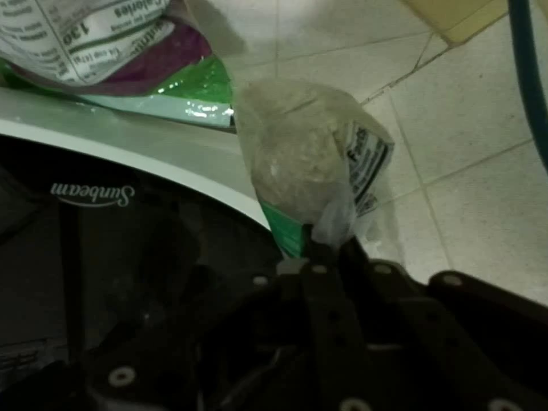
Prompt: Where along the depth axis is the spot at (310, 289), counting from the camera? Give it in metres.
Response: 0.116 m.

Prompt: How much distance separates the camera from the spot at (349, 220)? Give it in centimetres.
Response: 15.3 cm.

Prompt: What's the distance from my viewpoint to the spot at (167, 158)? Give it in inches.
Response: 10.1 in.

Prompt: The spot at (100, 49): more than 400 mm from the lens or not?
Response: No.

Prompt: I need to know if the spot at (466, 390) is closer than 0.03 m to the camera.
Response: No.

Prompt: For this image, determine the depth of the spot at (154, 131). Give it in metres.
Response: 0.260 m.

